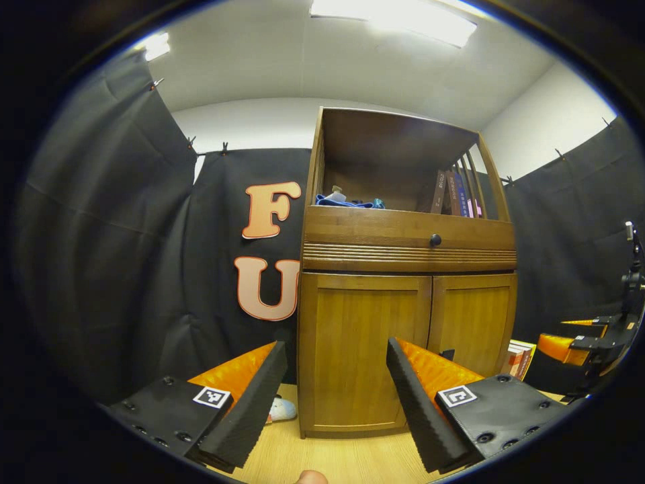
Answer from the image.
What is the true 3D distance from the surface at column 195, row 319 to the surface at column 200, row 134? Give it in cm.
The distance is about 244.7 cm.
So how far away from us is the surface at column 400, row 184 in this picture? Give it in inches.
The surface at column 400, row 184 sits about 35.1 in away.
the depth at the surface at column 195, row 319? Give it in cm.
It's 79.1 cm away.
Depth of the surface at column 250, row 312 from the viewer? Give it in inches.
35.7 in from the camera.
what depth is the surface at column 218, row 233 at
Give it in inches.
About 37.7 in.
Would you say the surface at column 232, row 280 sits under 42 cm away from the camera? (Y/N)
N
